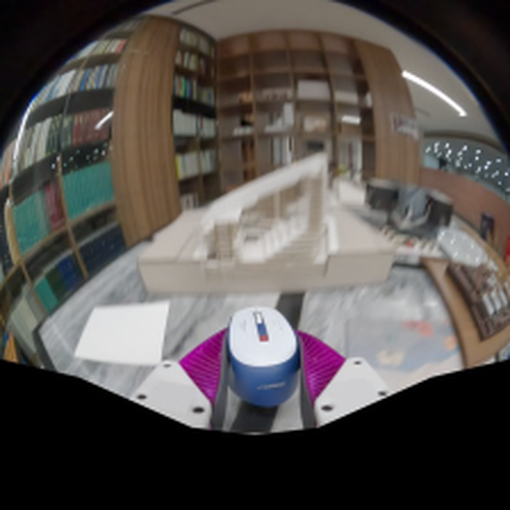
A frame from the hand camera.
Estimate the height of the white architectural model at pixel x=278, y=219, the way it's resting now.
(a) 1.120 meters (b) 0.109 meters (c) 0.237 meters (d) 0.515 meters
c
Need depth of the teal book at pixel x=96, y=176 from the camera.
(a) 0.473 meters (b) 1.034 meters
b
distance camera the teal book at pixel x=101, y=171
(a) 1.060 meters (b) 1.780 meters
a
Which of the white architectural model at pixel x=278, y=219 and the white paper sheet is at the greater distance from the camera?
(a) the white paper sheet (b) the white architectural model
b
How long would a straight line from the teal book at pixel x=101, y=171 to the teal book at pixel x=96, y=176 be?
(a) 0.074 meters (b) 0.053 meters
b
